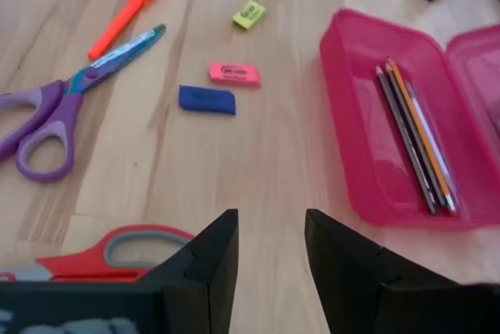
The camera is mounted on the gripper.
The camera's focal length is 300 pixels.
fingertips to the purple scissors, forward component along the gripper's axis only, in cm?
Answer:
13.0
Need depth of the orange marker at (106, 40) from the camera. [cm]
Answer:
26.0
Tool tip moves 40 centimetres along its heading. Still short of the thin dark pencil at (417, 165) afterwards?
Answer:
no
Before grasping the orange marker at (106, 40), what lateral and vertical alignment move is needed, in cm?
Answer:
13.0 left / 6.9 up
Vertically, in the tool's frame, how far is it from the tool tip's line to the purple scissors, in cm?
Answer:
2.7 up
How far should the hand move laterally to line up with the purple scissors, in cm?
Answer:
14.9 left
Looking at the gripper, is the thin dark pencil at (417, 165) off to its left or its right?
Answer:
right
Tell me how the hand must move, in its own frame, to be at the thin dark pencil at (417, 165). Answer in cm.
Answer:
15.1 right / 3.9 down / 16.6 forward
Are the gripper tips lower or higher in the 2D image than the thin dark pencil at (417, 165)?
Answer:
lower
